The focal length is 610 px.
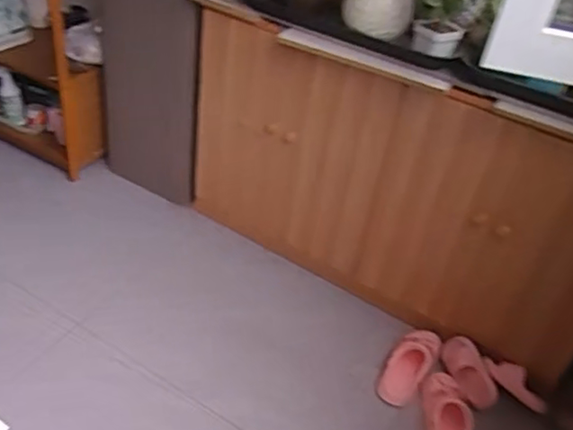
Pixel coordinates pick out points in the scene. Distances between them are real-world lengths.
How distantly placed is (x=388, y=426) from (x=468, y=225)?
52.7cm

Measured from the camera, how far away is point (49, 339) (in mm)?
1551

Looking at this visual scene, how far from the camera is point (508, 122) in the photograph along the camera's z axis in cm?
126.2

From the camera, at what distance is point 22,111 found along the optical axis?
2020 mm

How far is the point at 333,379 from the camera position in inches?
62.12

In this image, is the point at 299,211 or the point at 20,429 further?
the point at 299,211

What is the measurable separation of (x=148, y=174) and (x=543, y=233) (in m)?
1.229

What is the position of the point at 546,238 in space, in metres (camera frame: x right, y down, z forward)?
(0.562, 0.053, 1.359)

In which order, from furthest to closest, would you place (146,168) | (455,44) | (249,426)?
1. (146,168)
2. (249,426)
3. (455,44)

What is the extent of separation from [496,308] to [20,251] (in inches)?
52.40

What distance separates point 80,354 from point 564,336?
3.893 feet

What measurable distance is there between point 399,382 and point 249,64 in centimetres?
89.2

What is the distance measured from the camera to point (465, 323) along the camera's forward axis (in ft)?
5.217

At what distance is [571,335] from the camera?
143.3cm

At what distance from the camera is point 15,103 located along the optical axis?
2.024 meters

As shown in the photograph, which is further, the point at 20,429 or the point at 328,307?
the point at 328,307

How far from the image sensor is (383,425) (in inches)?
58.99

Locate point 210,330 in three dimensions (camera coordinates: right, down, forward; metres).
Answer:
(-0.210, 0.320, 1.659)

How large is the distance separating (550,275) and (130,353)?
3.415 feet

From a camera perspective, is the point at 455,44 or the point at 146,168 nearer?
the point at 455,44

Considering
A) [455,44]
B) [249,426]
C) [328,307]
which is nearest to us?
[455,44]

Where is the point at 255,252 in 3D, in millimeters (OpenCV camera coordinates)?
(-99, 116, 1884)

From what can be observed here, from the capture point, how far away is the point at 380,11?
52.14 inches
